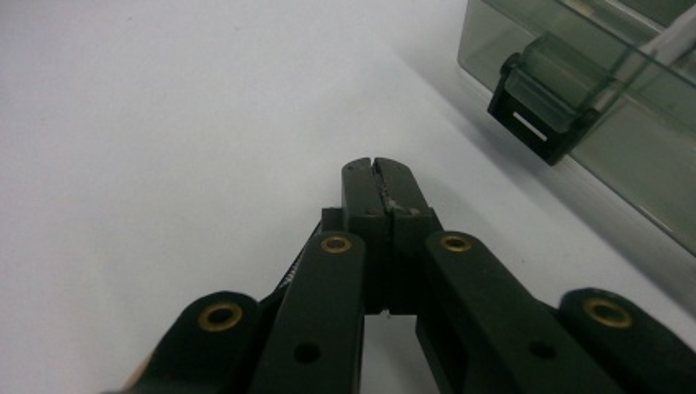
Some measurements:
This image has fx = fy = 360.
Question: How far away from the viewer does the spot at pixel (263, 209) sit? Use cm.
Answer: approx. 11cm

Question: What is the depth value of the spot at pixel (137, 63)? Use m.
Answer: approx. 0.15m

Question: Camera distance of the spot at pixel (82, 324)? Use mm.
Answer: approx. 106mm

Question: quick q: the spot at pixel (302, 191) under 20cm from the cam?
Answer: yes

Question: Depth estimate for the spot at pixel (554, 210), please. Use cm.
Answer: approx. 10cm

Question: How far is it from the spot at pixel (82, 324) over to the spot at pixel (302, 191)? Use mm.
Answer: approx. 77mm

